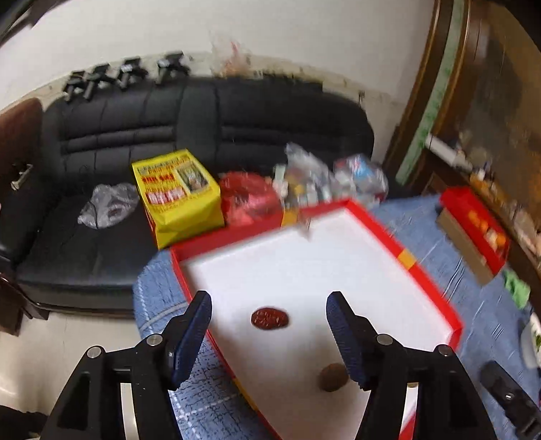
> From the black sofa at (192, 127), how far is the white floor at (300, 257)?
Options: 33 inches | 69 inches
33 inches
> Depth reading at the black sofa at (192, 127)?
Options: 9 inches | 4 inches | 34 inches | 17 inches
34 inches
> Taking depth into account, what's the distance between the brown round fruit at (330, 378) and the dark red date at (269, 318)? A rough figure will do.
3 inches.
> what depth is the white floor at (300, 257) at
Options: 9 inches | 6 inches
9 inches
